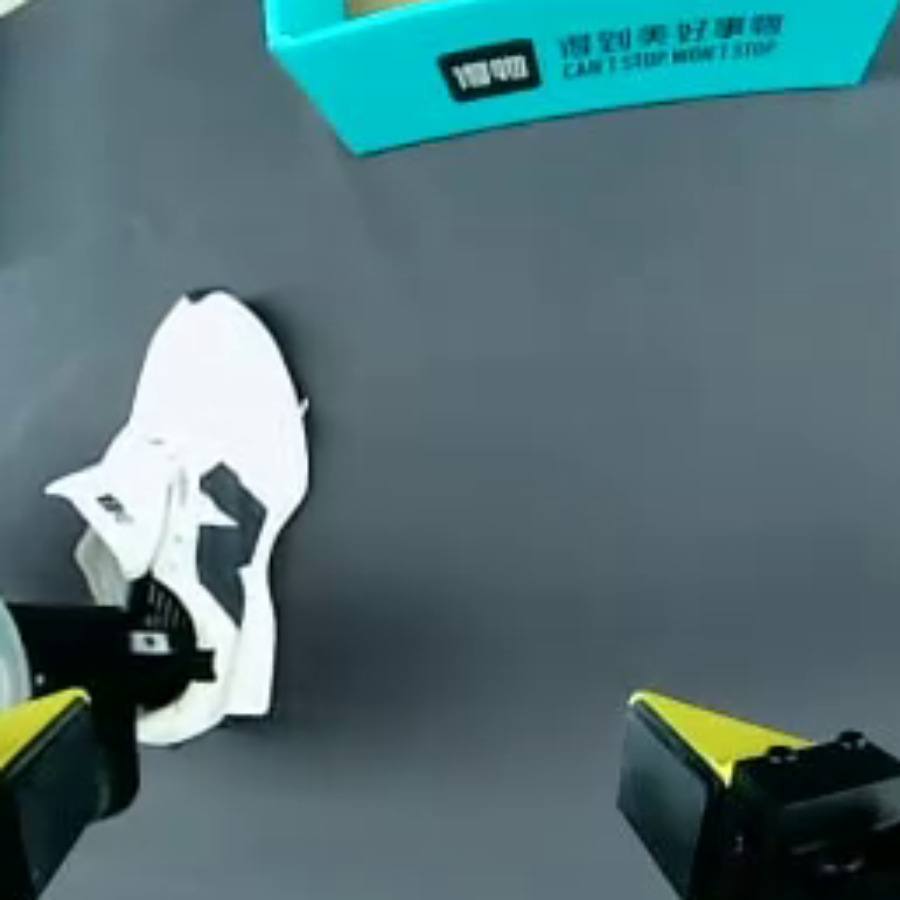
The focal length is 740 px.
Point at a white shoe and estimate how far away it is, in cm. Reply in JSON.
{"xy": [194, 488], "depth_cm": 43.4}
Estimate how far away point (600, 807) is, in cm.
40.4
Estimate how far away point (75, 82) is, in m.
0.586
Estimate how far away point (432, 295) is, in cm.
46.4
